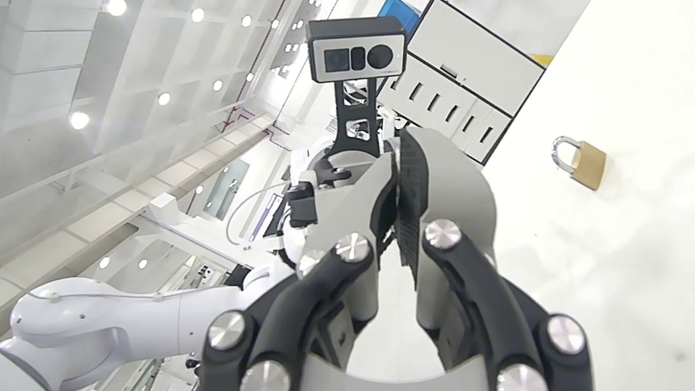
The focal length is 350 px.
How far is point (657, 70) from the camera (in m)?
0.364
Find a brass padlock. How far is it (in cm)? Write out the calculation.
Location: (588, 165)
Endpoints: (570, 175), (588, 143)
Apparent span = √((588 - 570)² + (175 - 143)²) = 37 px
Actual span ≈ 4.1 cm
Depth = focal length · actual span / apparent span = 350 · 4.1 / 37 = 38.8 cm
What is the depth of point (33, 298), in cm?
39.0
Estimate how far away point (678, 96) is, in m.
0.323
